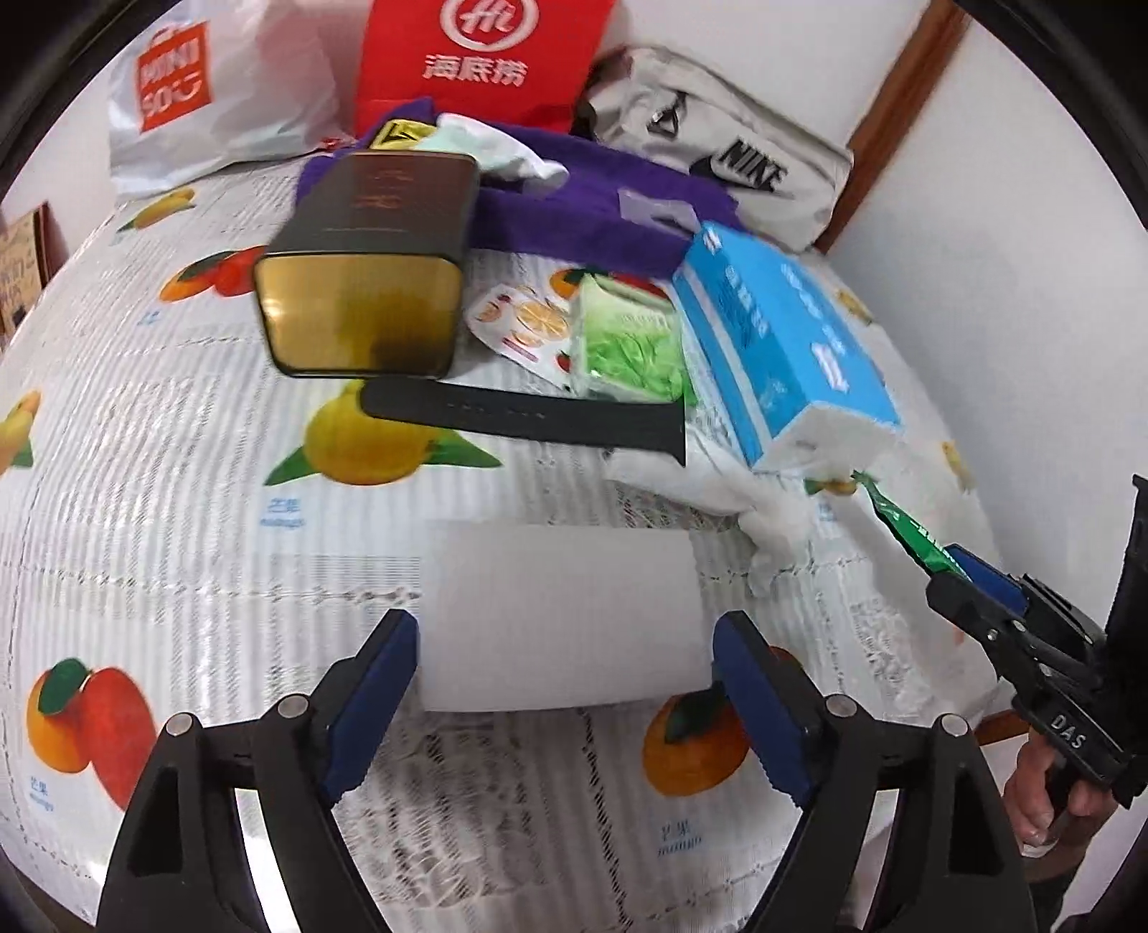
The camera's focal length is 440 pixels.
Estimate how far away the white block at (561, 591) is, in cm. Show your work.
True size ~ 5.1 cm
Endpoints: (559, 525), (567, 707)
Size in the image = sqrt((567 - 559)**2 + (707 - 525)**2) = 182 px
Depth = focal length * true size / size in the image = 440 * 5.1 / 182 = 12.3 cm
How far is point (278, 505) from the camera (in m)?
0.130
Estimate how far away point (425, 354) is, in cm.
16.6
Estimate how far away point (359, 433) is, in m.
0.154
